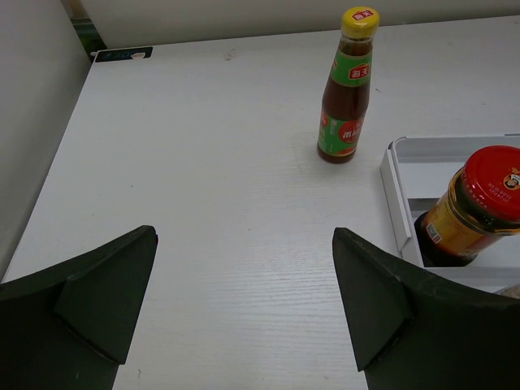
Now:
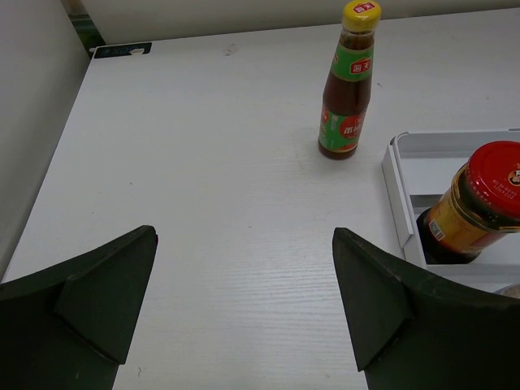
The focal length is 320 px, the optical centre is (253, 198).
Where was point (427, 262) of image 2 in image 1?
[425, 265]
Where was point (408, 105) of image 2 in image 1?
[405, 110]
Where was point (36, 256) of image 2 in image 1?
[36, 258]
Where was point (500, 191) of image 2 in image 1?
[495, 194]
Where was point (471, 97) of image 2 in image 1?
[468, 102]
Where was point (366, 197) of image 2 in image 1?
[364, 200]
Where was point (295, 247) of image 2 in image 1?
[294, 250]
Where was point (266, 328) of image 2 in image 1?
[265, 330]
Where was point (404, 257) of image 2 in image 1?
[402, 258]
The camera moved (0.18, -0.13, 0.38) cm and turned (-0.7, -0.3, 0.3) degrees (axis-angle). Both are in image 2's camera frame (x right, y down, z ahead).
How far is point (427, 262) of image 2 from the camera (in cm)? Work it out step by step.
Same point in image 1: (425, 265)
Lens distortion: small
Corrected for the turn = (425, 265) rotated by (0.7, 0.3, -0.3) degrees = (427, 260)
Parallax in y = 260 - 262 = -2 px, too small to triangulate
Depth by eye: about 32.0 cm
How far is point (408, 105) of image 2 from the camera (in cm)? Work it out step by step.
Same point in image 1: (405, 110)
Lens distortion: small
Corrected for the turn = (405, 110) rotated by (0.7, 0.3, -0.3) degrees = (407, 105)
Parallax in x = 407 - 408 = -1 px, too small to triangulate
Depth by eye: about 46.5 cm
